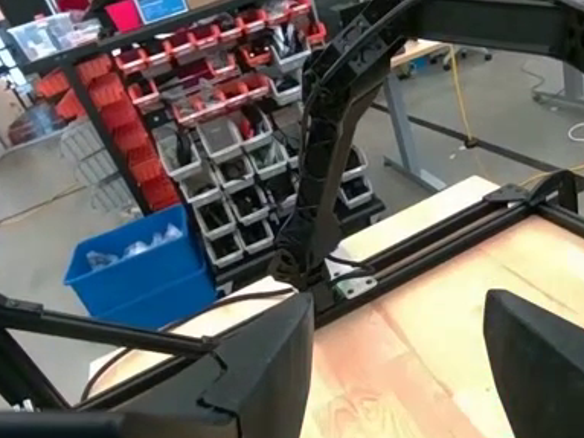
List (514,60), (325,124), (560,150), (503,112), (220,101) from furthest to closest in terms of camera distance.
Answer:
(514,60)
(503,112)
(560,150)
(220,101)
(325,124)

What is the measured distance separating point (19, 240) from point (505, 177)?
11.883ft

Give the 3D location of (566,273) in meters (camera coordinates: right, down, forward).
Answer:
(0.360, 0.072, 0.605)

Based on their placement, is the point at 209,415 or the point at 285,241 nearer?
the point at 209,415

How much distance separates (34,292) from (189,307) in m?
1.339

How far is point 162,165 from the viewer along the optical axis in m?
2.537

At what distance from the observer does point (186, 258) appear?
228.5cm

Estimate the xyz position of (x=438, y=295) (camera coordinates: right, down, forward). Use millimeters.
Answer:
(204, 106, 662)

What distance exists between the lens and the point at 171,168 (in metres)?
2.274

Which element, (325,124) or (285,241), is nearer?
(325,124)

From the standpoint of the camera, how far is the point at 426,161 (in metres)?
2.981

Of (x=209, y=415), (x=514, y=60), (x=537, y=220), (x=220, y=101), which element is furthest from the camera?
(x=514, y=60)

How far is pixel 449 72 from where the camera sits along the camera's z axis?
436.6 cm

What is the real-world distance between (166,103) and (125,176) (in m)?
0.511

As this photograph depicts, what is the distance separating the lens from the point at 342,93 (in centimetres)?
43.7

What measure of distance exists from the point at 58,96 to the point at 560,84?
10.239 ft

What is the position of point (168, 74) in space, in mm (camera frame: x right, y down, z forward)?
(-527, -629, 2222)

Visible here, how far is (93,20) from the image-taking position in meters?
2.412

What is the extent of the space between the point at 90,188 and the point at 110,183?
0.096 m

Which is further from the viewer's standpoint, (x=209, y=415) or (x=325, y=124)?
(x=325, y=124)

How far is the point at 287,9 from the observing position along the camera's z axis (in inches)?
83.30

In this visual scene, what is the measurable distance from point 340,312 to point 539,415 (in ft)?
2.059

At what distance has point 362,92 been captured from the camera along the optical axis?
17.49 inches
